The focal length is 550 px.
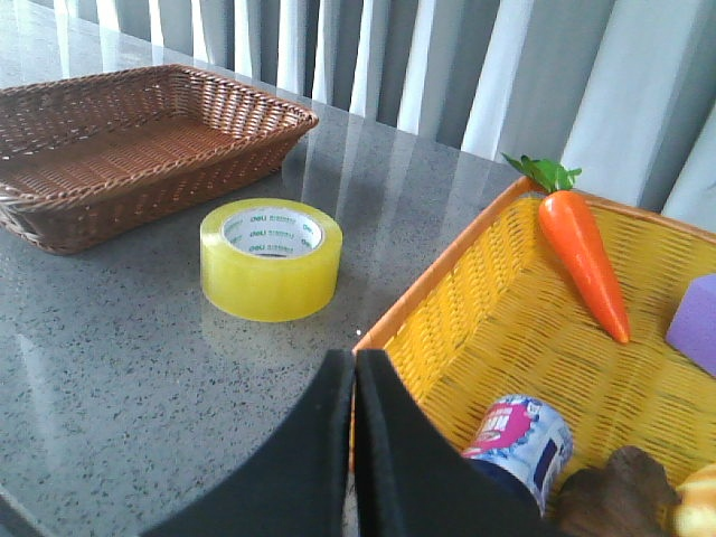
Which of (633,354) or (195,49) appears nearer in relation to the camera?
(633,354)

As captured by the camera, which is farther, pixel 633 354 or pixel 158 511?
pixel 633 354

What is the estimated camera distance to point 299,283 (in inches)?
16.18

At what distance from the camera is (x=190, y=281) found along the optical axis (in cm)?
44.6

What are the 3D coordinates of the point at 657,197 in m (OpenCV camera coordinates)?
(0.369, -0.071, 0.678)

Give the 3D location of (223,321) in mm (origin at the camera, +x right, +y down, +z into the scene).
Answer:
(-98, 49, 412)

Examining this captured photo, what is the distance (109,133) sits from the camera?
2.117 ft

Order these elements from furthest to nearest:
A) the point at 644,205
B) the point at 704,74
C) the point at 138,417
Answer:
the point at 644,205, the point at 704,74, the point at 138,417

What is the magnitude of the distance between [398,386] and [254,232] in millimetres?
389

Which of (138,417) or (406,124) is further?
(406,124)

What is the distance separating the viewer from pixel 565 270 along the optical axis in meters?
0.504

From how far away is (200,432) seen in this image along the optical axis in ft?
1.071

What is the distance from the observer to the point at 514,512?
2.40 inches

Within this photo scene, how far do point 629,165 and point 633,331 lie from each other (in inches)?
11.42

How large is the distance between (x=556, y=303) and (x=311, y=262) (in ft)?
0.698

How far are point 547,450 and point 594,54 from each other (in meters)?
0.545

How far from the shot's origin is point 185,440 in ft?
1.052

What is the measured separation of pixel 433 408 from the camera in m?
0.349

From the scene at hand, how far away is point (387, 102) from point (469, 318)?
1.655 ft

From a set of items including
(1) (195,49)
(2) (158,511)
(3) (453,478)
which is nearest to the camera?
(3) (453,478)

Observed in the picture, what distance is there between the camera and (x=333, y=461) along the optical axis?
7.2 centimetres

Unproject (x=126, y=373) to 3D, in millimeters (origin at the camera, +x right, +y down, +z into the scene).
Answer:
(-147, 76, 358)

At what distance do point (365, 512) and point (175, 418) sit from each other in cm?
27.7
